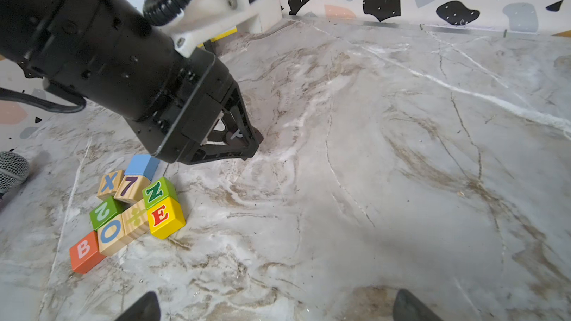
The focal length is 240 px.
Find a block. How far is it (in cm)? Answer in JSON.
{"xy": [86, 256], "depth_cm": 24.4}
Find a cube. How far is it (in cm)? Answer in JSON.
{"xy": [111, 179], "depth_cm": 29.6}
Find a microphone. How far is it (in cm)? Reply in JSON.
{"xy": [1, 173], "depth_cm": 33.0}
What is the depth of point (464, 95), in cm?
24.9
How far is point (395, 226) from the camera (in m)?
0.200
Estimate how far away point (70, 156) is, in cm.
36.8
